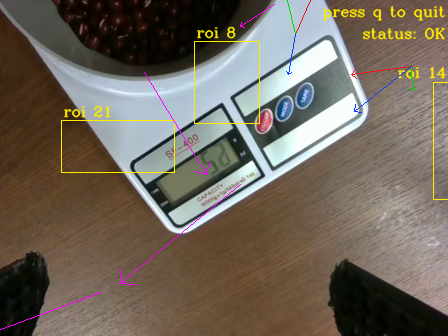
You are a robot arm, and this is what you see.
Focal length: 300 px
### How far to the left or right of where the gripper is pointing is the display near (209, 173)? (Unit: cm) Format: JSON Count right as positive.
{"right_cm": 1.0}

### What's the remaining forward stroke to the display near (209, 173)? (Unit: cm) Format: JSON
{"result_cm": 10.3}

